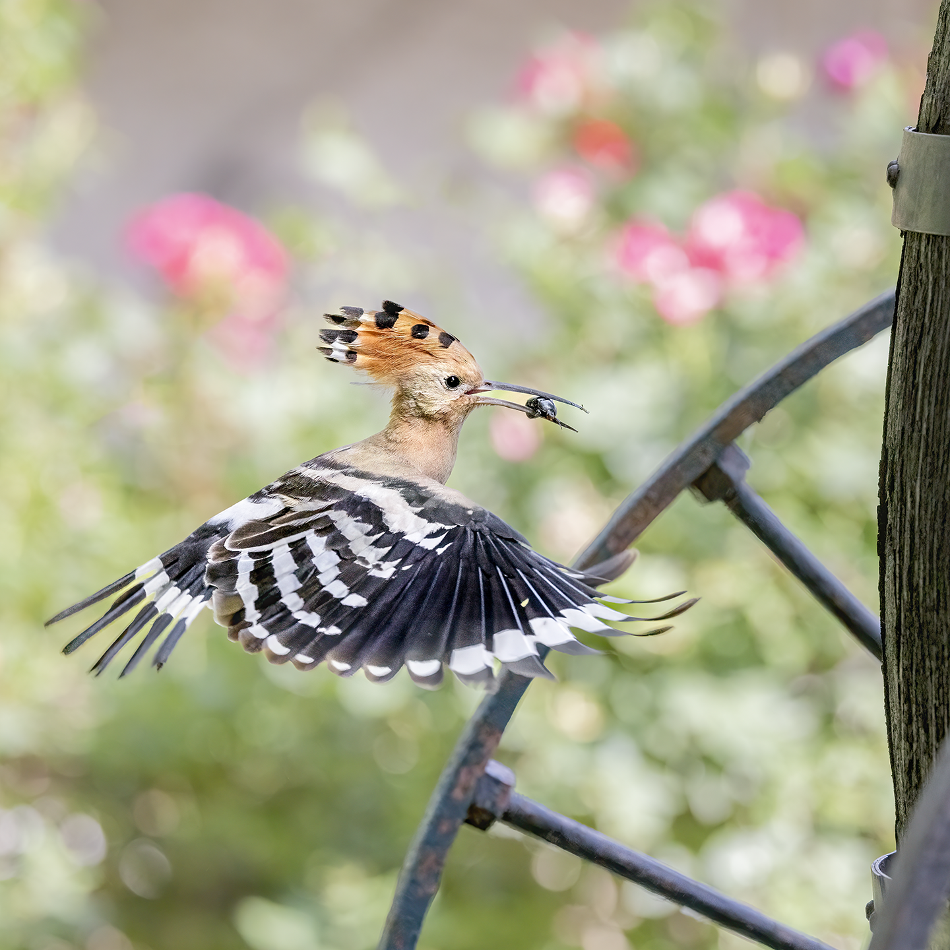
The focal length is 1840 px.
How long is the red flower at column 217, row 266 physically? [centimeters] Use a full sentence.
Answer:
The length of the red flower at column 217, row 266 is about 11.7 centimetres.
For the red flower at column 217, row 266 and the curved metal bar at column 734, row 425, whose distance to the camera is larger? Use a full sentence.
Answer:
Of the red flower at column 217, row 266 and the curved metal bar at column 734, row 425, the more distant from the viewpoint is the red flower.
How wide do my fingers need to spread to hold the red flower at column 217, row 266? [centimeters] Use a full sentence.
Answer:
For the red flower at column 217, row 266, the width is 7.2 centimetres.
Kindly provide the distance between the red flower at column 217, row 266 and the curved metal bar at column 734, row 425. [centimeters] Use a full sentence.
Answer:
The distance separating the red flower at column 217, row 266 and the curved metal bar at column 734, row 425 is roughly 60.9 centimetres.
